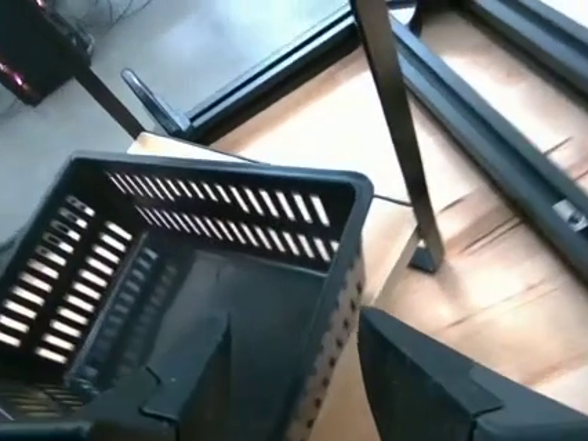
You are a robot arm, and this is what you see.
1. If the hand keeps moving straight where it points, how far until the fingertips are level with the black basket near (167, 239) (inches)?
Approx. 5.6 in.
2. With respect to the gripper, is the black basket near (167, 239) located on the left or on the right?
Left.
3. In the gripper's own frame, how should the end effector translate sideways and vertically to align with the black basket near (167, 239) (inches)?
2.4 in left, 1.1 in down.
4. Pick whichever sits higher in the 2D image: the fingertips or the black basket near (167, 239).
The black basket near (167, 239).
